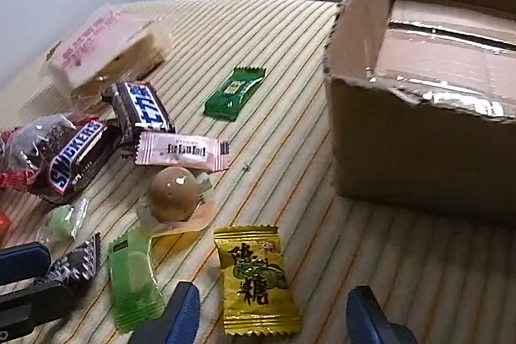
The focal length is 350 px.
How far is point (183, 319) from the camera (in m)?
0.099
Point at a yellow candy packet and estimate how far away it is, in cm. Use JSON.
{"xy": [259, 305], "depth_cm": 12.5}
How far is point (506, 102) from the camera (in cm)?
16.8
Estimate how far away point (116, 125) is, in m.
0.211
